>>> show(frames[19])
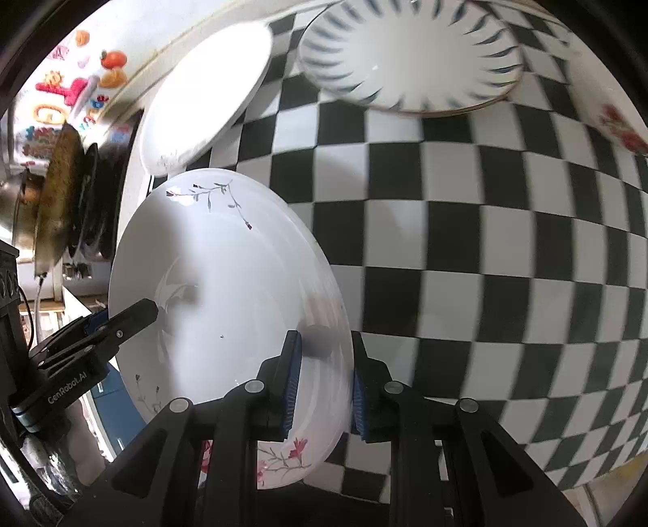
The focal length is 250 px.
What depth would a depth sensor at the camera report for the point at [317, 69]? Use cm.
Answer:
16.1
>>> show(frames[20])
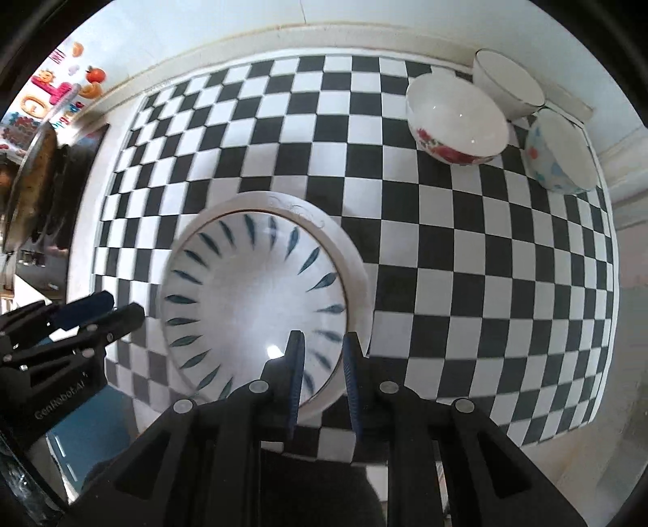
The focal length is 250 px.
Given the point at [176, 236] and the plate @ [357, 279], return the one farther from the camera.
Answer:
point at [176, 236]
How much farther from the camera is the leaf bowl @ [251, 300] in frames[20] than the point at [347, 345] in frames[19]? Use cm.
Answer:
14.4
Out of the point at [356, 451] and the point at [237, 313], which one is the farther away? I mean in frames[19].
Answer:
point at [356, 451]
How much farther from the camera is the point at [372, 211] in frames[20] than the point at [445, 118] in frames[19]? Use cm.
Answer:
10.0
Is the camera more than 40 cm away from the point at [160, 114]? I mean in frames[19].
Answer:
No
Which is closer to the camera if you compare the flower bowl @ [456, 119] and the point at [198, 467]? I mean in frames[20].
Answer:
point at [198, 467]
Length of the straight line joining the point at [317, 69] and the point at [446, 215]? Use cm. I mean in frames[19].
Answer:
16.0
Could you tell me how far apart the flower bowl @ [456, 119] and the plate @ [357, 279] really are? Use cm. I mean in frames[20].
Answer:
22.6
